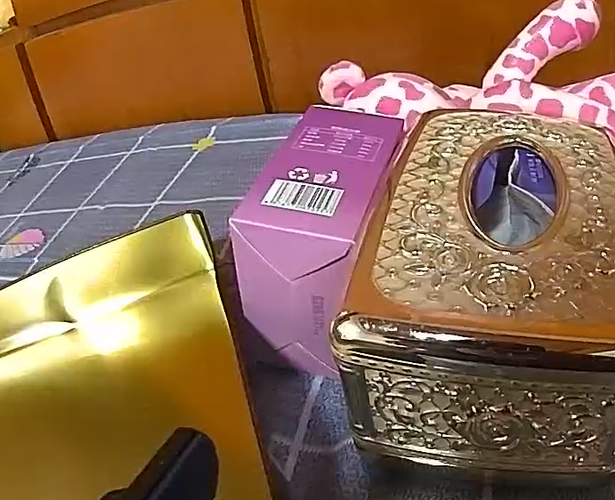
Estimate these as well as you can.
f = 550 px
1. Which is further into the scene, the spot at (445, 395) or the spot at (83, 354)?
The spot at (83, 354)
2. the spot at (101, 118) further than 1 m from cam
No
3. Distance of the spot at (588, 376) from the lens?
0.157 m
4. Estimate how far the spot at (505, 219) lies from the spot at (445, 395) in the physical scene.
0.076 m
5. From the camera's point of view, which is nearer: the spot at (505, 219) or the spot at (73, 151)?
The spot at (505, 219)
6. What's the depth of the spot at (189, 140) in this frame?
0.586 m
7. how far between the spot at (189, 140) and the spot at (73, 151)
0.199 m
